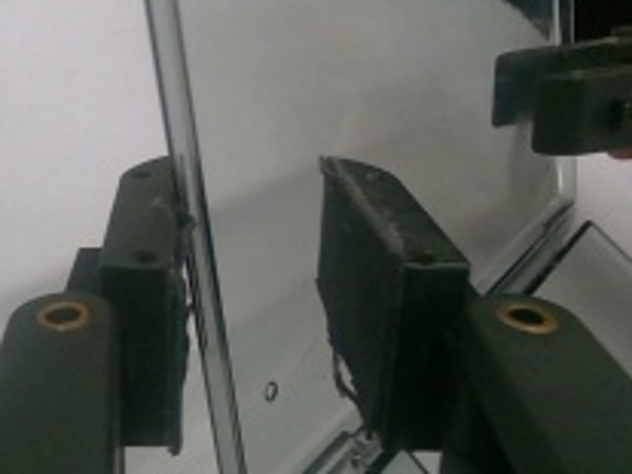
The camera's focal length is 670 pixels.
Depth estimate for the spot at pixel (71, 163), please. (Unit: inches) 7.2in
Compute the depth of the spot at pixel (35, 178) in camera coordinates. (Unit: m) 0.171m
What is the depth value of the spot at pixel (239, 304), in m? 0.103m
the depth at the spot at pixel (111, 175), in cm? 18.8cm
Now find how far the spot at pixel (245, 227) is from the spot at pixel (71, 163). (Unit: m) 0.100m
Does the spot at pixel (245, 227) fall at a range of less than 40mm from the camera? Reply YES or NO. NO
